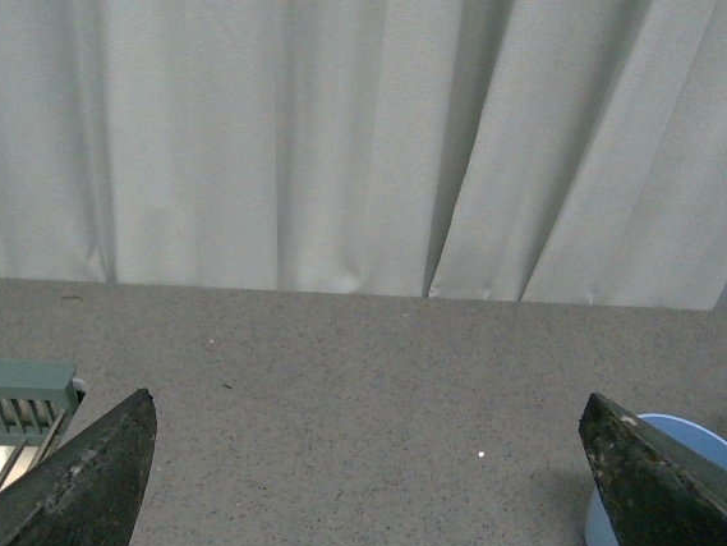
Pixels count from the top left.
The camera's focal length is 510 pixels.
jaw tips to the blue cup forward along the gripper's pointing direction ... 7 in.
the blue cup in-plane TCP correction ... Right: 10 in, down: 7 in.
